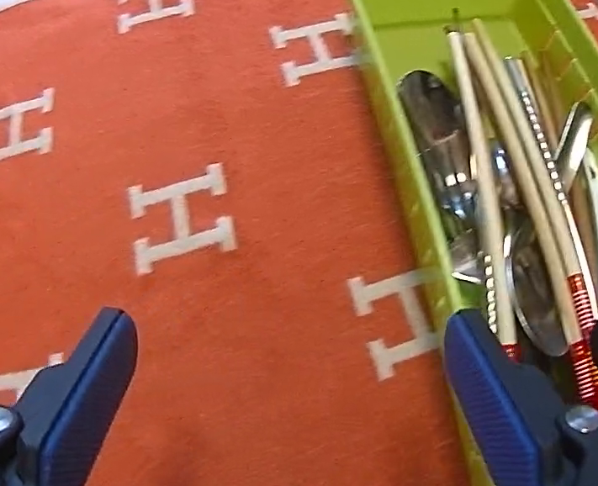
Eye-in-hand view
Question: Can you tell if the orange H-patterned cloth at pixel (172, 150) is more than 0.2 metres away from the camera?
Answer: yes

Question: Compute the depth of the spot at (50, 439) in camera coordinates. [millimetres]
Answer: approximately 74 millimetres

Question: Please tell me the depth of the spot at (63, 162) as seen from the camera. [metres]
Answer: approximately 0.24 metres

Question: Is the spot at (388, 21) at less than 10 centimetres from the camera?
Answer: no

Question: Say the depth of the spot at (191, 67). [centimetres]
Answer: approximately 26 centimetres

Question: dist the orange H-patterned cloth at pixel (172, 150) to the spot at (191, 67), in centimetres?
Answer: approximately 5 centimetres

